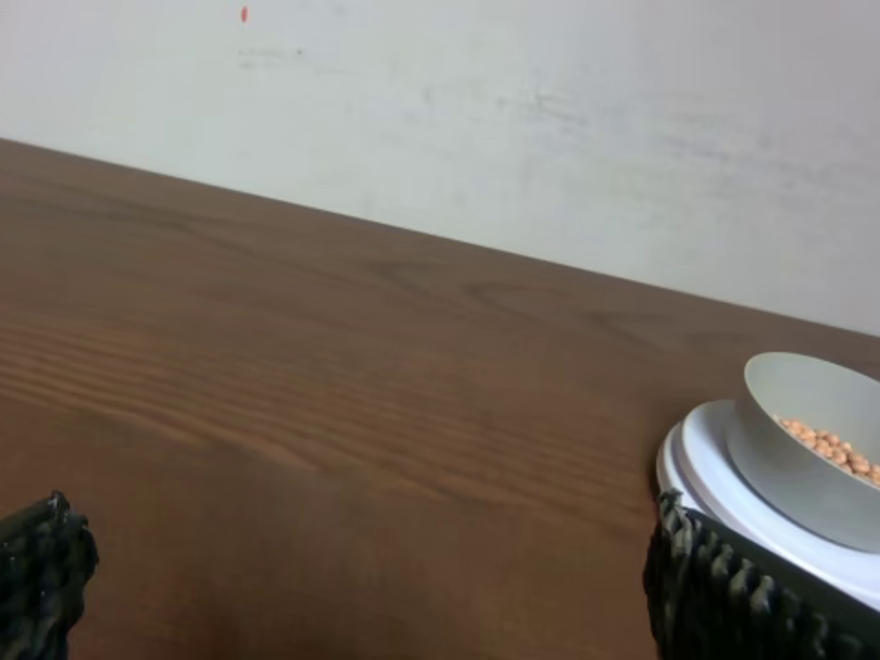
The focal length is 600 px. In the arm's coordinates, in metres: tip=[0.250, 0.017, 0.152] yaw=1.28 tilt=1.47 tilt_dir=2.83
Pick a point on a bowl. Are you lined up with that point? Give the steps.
Bowl: pixel (847, 450)
Going straight down, the gripper lands: below the image
Offset right in the image ≈ 0.301 m
Offset up in the image ≈ 0.190 m
Image right, in the arm's axes = (cos(yaw), sin(yaw)) = (cos(1.28), sin(1.28)) = (0.287, 0.958)
Image up, in the arm's axes = (-sin(yaw), cos(yaw)) = (-0.958, 0.287)
Move = offset right · image right + offset up · image up = 0.301 · (0.287, 0.958) + 0.190 · (-0.958, 0.287) = (-0.096, 0.343) m
Target = tip + move = (0.250, 0.017) + (-0.096, 0.343) = (0.154, 0.360) m
Length of the move = √((-0.096)² + 0.343²) = 0.356 m
Lined up (within 0.02 m)? 0.356 ≥ 0.02, so no
